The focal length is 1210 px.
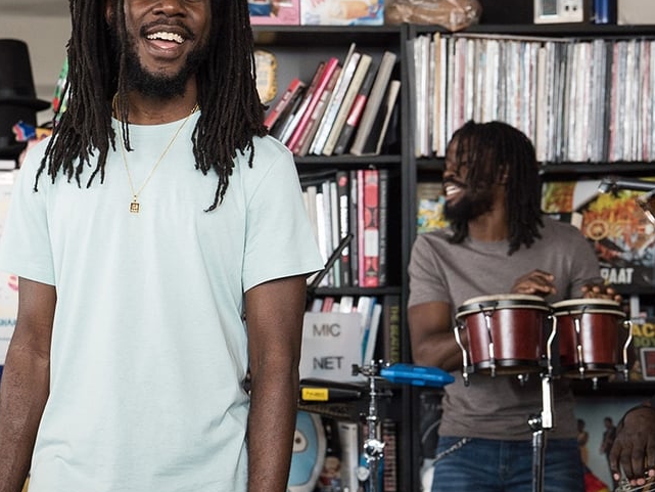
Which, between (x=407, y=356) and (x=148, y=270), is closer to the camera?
(x=148, y=270)

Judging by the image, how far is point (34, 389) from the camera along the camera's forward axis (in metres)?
1.81

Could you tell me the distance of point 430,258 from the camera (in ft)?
10.9

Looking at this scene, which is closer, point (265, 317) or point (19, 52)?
point (265, 317)

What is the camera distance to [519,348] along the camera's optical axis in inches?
117

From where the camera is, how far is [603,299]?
3060 mm

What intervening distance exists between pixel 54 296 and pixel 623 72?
271 centimetres

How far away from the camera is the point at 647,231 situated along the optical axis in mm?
4077

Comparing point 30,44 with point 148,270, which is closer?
point 148,270

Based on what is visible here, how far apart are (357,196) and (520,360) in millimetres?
1131

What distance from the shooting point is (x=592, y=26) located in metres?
4.09

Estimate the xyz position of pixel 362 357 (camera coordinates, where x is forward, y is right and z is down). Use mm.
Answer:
(3912, 110, 359)

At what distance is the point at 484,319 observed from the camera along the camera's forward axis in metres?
3.00

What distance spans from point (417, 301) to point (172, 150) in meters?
1.62

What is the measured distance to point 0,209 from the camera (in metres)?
4.03

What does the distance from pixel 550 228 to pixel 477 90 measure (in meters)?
0.71

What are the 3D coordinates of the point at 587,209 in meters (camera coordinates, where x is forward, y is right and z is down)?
(4.09, 0.85, -0.12)

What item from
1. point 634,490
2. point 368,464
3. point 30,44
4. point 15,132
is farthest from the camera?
point 30,44

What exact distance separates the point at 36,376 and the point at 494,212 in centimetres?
184

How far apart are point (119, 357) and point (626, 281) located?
2.68 meters

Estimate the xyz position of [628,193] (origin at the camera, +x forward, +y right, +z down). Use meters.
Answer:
(4.02, 0.97, -0.17)

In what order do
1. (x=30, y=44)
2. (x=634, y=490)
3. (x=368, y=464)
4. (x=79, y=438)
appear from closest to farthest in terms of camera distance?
(x=79, y=438) → (x=634, y=490) → (x=368, y=464) → (x=30, y=44)

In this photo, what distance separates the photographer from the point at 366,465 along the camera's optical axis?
11.8 ft
